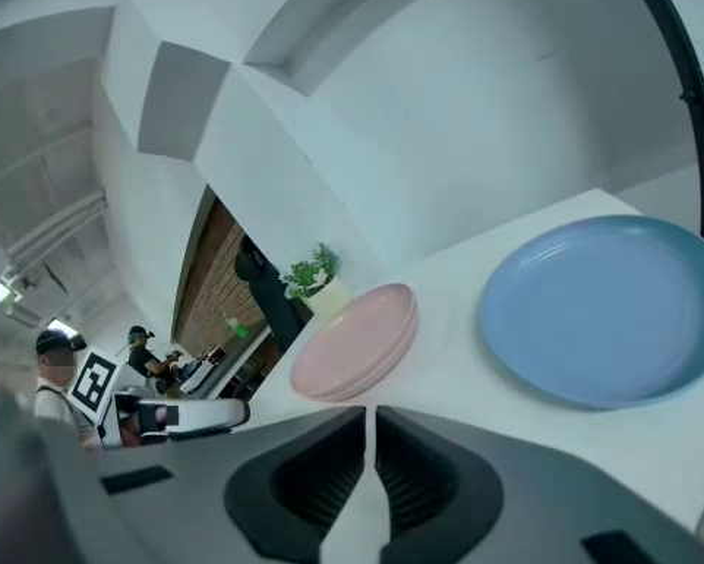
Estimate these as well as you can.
the pink plates seen at (356, 339) z distance from camera: 39.9cm
measured depth of pixel (548, 323): 16.6cm
pixel (357, 399) z-depth: 26.5cm
viewer distance to pixel (337, 337): 44.2cm
camera range to pixel (518, 358): 14.7cm
